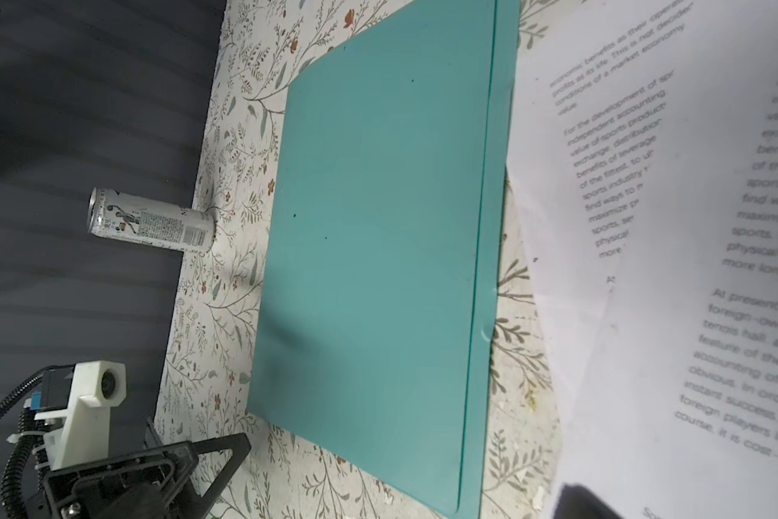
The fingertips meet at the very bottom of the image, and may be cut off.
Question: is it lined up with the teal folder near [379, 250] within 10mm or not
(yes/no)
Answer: No.

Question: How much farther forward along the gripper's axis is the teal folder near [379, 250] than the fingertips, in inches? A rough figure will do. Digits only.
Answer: 8

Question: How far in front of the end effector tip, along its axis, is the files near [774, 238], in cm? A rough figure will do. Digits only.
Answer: 7

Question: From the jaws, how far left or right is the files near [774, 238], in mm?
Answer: 143 right

